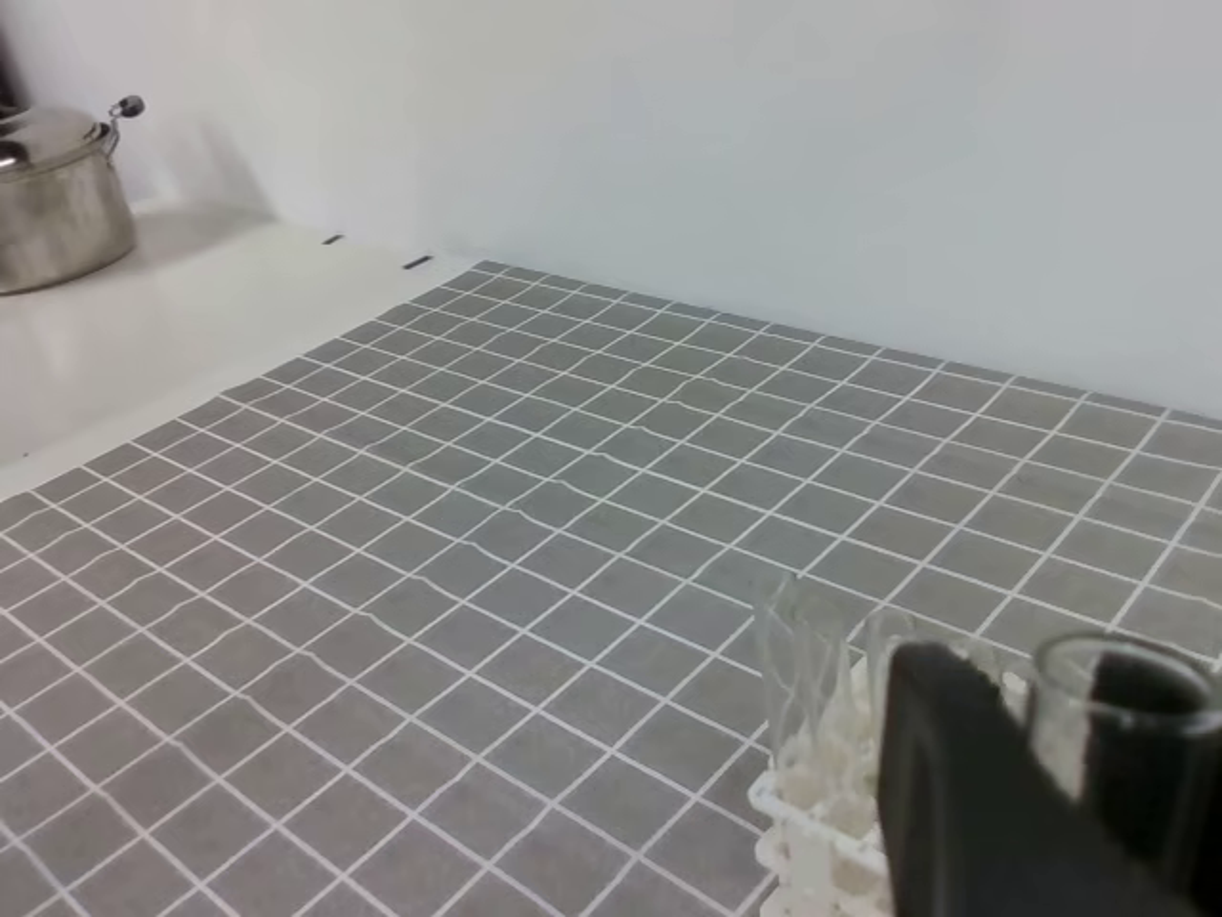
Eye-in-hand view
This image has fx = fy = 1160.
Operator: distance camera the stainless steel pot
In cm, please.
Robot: 119.3
